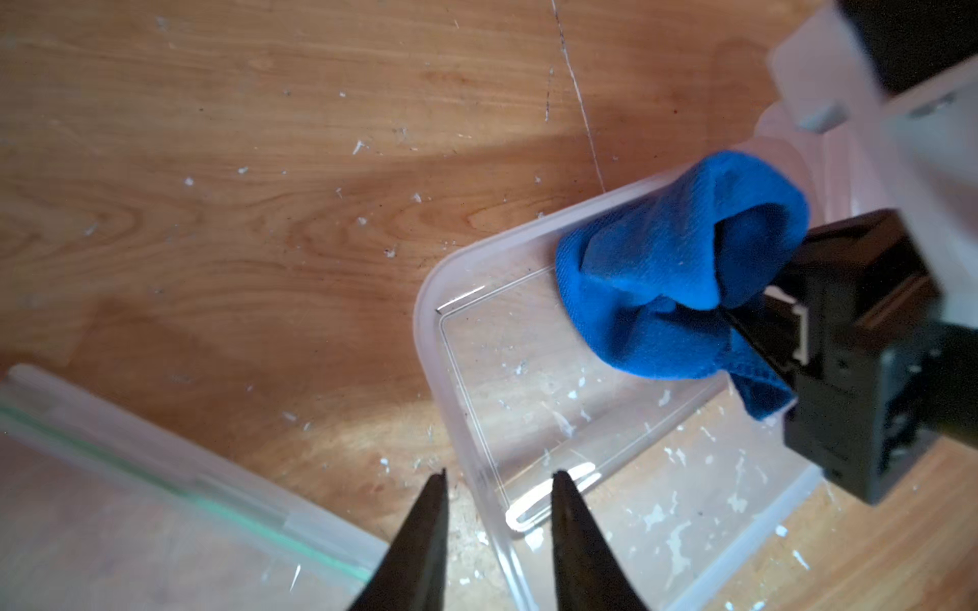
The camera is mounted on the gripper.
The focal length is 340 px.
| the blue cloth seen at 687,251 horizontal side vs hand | Right. |
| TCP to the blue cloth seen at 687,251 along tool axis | 5 cm. |
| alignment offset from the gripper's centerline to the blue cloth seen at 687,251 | 7 cm right; 5 cm up. |
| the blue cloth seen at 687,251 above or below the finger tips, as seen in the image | Above. |
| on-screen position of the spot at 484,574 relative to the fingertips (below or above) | Below. |
